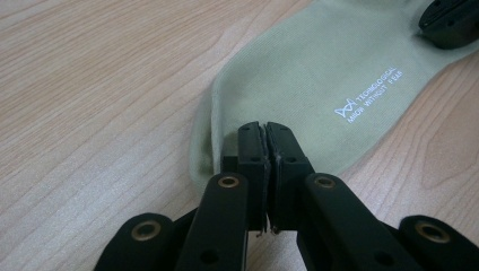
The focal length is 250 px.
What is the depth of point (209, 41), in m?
0.137
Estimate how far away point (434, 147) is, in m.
0.123
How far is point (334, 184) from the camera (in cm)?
7.0
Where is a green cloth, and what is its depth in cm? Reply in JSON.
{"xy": [328, 77], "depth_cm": 11.4}
